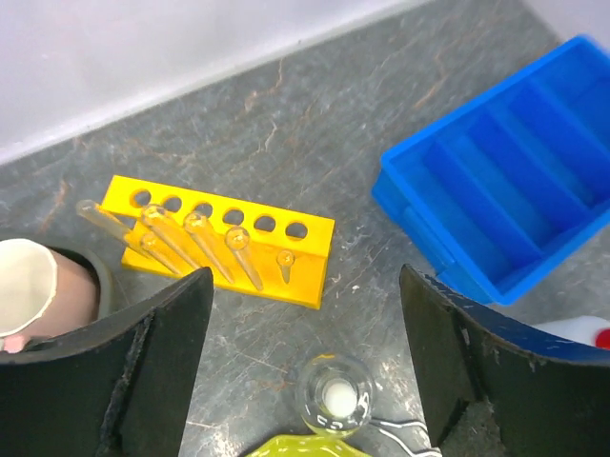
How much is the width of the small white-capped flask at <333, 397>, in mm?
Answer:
Just about 78 mm.
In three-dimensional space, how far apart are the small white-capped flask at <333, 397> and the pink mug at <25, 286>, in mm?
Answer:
About 299 mm apart.
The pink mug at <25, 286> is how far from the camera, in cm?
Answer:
About 34.4 cm.
